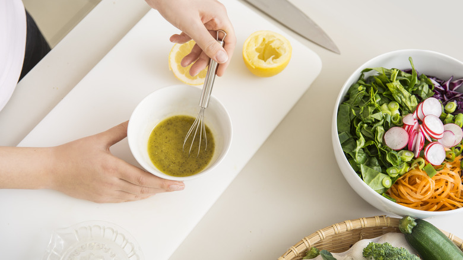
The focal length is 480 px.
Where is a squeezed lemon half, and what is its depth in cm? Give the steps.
Location: (266, 53)
Opposite edges: (243, 54), (291, 50)
Size in the image = sqrt((291 - 243)^2 + (54 - 50)^2) = 48 px
Real size: about 6.7 cm
Distance from the camera = focal length * real size / size in the image = 480 * 6.7 / 48 = 67.0 cm
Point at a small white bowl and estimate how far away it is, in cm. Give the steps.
Location: (173, 107)
Opposite edges: (128, 125), (230, 121)
Size in the image = sqrt((230 - 128)^2 + (125 - 121)^2) = 102 px
Real size: about 12.7 cm
Distance from the camera = focal length * real size / size in the image = 480 * 12.7 / 102 = 59.8 cm
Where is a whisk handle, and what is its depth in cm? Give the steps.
Location: (210, 76)
Opposite edges: (202, 107), (222, 30)
Size in the image = sqrt((222 - 202)^2 + (107 - 30)^2) = 80 px
Real size: about 9.3 cm
Distance from the camera = focal length * real size / size in the image = 480 * 9.3 / 80 = 55.8 cm
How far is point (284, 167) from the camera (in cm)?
66.5
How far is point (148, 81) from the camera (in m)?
0.679
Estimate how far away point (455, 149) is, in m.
0.615
